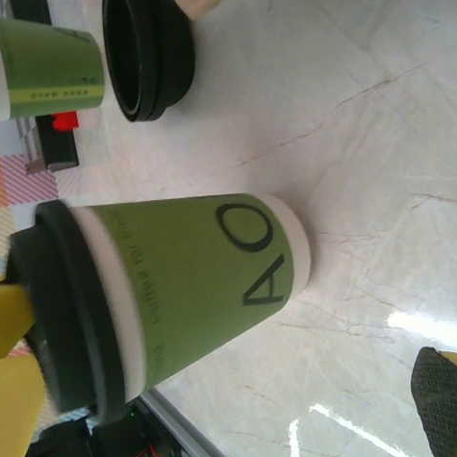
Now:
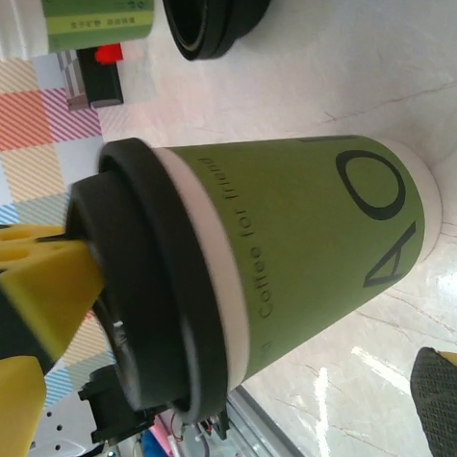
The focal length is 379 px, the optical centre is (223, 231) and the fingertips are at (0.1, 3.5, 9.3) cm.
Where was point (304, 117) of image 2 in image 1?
[222, 164]
